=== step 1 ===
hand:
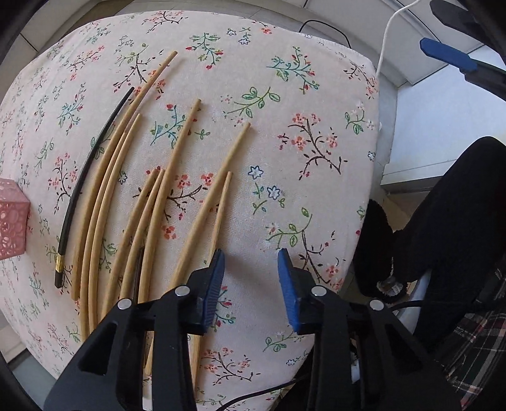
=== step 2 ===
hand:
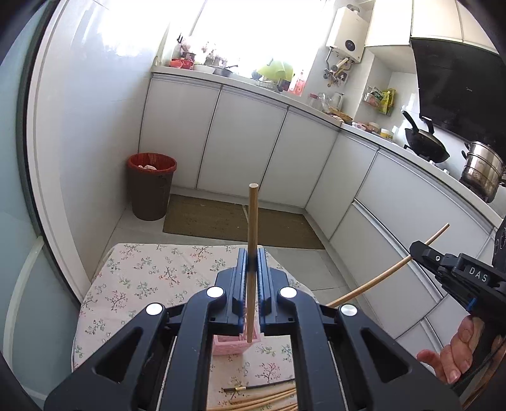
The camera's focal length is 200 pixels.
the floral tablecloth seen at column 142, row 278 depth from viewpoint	39 centimetres
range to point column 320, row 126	112 centimetres
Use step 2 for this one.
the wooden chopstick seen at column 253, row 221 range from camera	11 centimetres
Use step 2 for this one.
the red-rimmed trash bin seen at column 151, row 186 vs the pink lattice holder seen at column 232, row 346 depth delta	56 centimetres
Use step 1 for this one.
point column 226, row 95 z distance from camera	11 centimetres
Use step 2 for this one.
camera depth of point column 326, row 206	122 centimetres
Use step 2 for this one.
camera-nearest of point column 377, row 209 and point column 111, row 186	point column 111, row 186
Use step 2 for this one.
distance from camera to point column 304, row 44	128 centimetres
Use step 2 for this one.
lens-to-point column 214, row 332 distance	6 centimetres
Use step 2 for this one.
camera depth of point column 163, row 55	73 centimetres
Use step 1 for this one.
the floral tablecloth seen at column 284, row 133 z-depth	11 centimetres
